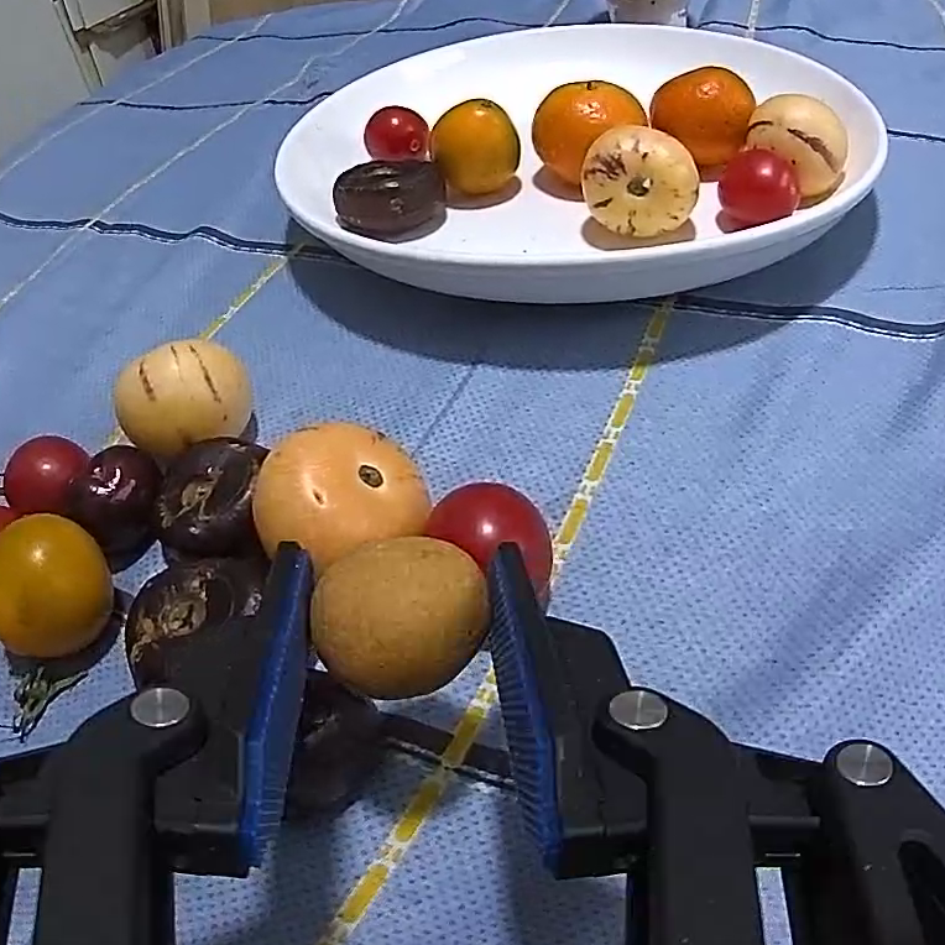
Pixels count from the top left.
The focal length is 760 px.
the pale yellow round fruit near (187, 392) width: 41 millimeters
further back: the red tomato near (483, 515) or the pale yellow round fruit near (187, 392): the pale yellow round fruit
